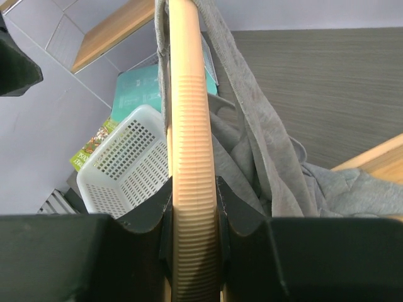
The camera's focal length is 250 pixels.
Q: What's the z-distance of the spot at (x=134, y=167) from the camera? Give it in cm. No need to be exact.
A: 69 cm
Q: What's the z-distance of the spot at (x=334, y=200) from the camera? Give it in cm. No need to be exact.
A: 37 cm
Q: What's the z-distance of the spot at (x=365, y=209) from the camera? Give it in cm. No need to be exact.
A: 35 cm
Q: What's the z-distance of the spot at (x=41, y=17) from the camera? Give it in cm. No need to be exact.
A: 67 cm
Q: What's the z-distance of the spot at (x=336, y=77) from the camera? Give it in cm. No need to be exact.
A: 53 cm
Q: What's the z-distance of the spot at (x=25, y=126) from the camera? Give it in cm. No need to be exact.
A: 71 cm
